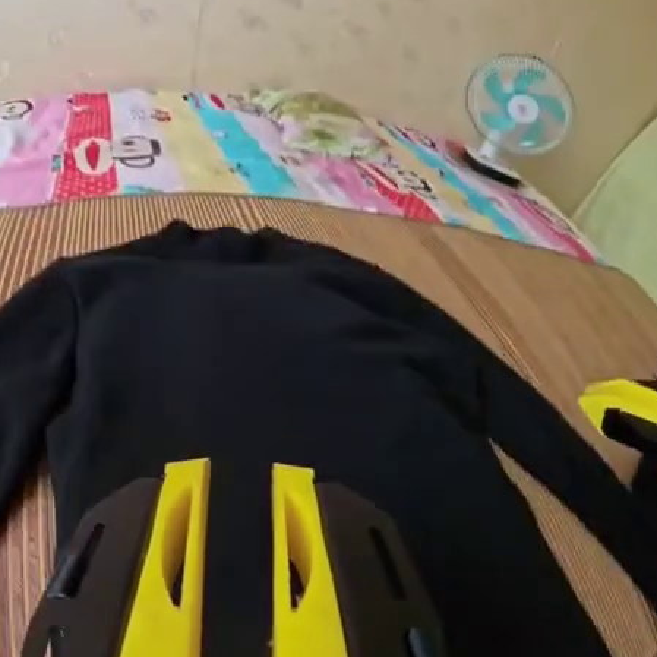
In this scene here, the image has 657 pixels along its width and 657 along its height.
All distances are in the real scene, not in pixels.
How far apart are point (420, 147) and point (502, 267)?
832 millimetres

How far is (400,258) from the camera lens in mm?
817

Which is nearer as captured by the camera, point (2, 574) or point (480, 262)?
point (2, 574)

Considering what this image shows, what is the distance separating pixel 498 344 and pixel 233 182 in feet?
1.953

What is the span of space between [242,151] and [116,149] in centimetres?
30.0

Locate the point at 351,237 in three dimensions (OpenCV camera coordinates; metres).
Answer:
(0.048, -0.175, 0.816)

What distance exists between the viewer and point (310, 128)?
1.255m

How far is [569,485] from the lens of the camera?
1.559ft

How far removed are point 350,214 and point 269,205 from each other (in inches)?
7.07

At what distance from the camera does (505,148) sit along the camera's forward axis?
164.5cm

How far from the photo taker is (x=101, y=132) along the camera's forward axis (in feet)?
3.110

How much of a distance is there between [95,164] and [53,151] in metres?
0.158

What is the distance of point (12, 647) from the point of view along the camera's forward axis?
181 millimetres

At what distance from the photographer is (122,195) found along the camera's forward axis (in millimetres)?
710

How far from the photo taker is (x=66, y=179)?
2.382 ft

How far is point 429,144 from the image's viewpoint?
1.686 m

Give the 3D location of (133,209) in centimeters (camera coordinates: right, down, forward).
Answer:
(-32.3, -22.7, 68.0)

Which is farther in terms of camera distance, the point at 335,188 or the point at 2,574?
the point at 335,188

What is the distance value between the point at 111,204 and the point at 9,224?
18.3 cm

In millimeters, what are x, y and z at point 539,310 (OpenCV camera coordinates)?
(457, -63, 876)
